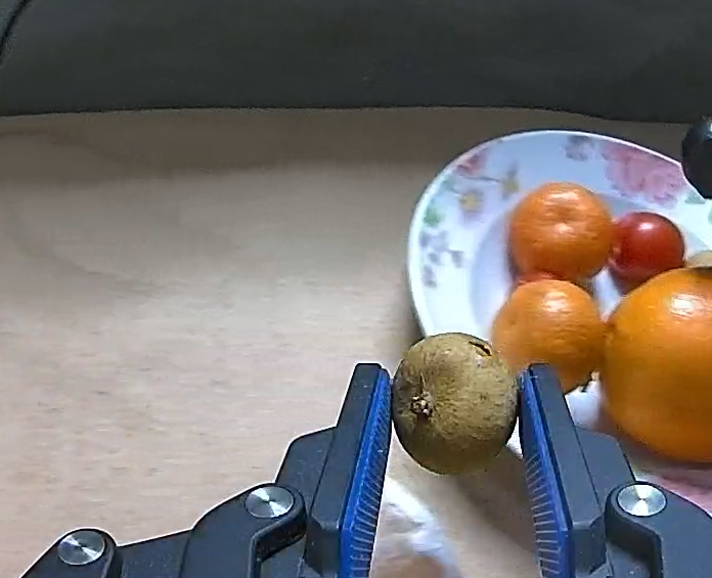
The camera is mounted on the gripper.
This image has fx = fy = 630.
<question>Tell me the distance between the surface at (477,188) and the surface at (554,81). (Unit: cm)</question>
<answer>12.2 centimetres</answer>
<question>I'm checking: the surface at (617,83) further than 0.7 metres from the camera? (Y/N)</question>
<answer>N</answer>
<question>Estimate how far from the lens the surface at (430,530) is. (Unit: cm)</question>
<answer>15.2 centimetres</answer>
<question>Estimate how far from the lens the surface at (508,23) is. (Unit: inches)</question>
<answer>11.1 inches</answer>
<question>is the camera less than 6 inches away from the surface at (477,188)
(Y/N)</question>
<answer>N</answer>
